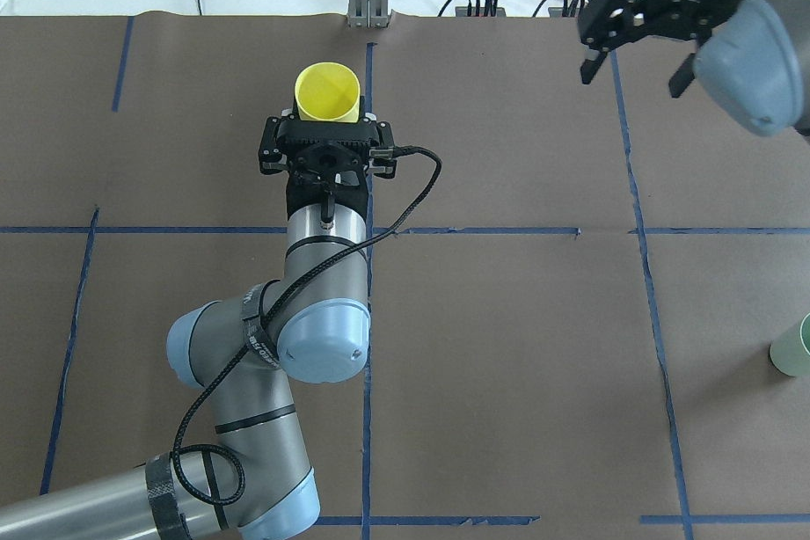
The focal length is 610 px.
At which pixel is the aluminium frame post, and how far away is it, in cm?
(368, 8), 99.3 cm
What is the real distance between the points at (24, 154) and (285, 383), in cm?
65.7
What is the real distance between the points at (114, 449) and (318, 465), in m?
0.261
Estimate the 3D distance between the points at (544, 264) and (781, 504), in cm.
42.1
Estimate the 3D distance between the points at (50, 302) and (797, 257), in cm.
106.2
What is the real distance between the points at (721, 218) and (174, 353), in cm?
78.7
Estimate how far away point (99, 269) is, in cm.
86.7
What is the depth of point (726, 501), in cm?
76.7
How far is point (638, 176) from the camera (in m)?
0.933
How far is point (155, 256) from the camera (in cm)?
88.5
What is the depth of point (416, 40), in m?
1.024
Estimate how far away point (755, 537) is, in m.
0.758
